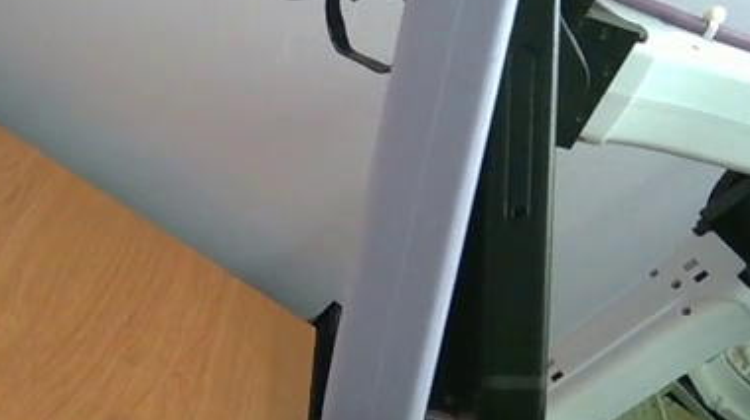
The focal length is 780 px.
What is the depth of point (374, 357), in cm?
8.8
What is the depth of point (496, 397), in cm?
9.1
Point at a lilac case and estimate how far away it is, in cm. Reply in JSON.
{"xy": [450, 142], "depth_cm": 8.3}
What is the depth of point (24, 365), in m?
0.528
